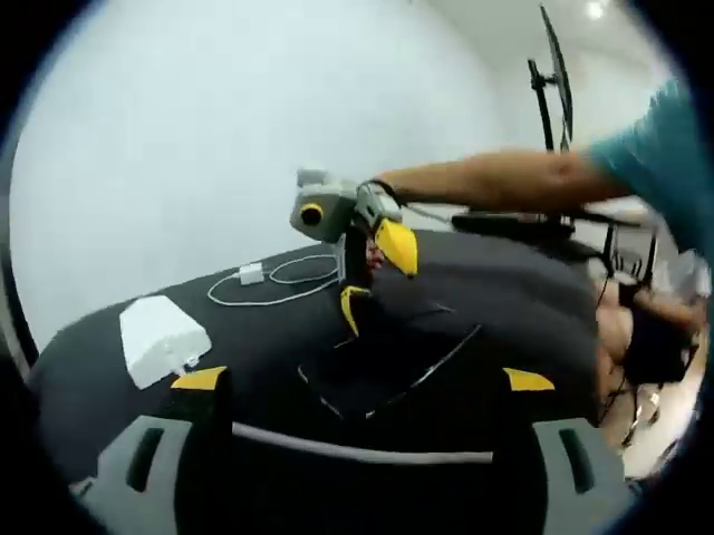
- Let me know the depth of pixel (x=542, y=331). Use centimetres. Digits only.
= 17.5
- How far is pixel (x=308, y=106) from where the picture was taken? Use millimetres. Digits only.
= 585
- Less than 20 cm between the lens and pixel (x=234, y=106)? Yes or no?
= no
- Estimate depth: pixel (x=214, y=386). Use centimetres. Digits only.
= 7.8
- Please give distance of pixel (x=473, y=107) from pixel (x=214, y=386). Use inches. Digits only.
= 72.9
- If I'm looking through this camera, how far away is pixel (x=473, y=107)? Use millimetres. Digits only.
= 1229
